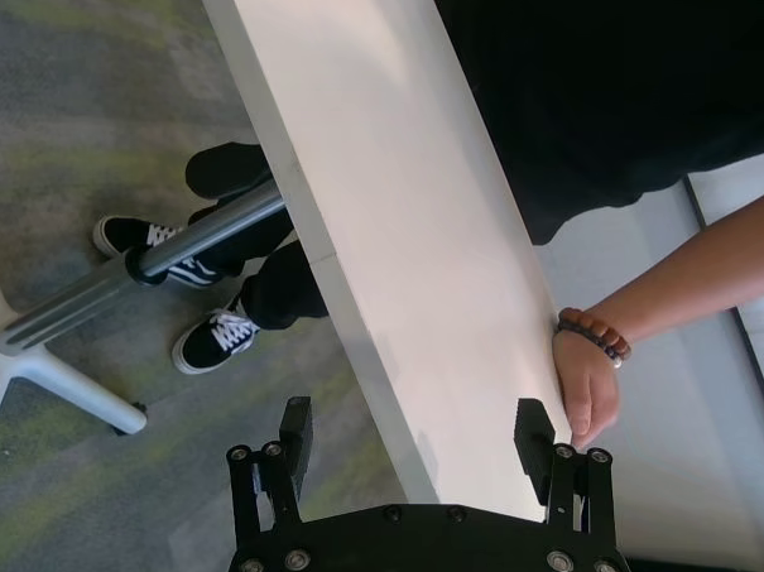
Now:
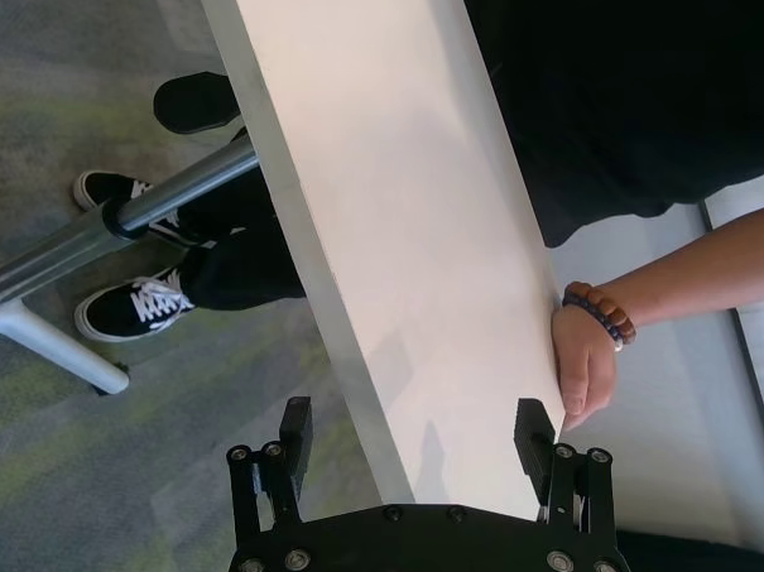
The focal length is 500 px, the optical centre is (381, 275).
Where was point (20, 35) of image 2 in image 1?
[44, 93]
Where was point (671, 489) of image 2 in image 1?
[693, 515]
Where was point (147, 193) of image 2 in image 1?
[168, 240]
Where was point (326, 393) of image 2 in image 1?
[340, 426]
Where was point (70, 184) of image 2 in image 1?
[89, 230]
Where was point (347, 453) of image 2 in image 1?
[362, 487]
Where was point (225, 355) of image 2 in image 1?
[239, 391]
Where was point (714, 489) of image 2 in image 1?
[737, 514]
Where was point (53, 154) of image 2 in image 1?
[73, 202]
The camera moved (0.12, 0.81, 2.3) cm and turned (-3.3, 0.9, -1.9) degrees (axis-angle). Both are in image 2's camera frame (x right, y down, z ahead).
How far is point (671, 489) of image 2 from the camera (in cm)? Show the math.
In image 1: (693, 515)
Lens distortion: small
Without the rotation = (693, 515) rotated by (3.3, -0.9, 1.9) degrees = (667, 488)
Disparity in x = 667 - 671 = -4 px, too small to triangulate
Estimated depth ≈ 136.7 cm
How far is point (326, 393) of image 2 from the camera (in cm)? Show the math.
In image 1: (340, 426)
Lens distortion: small
Without the rotation = (340, 426) rotated by (3.3, -0.9, 1.9) degrees = (328, 394)
Disparity in x = 328 - 326 = 2 px, too small to triangulate
Estimated depth ≈ 138.1 cm
